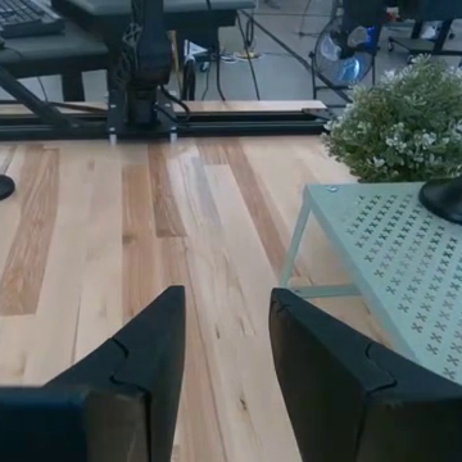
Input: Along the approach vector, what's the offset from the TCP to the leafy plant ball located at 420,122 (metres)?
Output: 0.341
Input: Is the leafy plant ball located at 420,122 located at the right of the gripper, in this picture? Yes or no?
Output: Yes
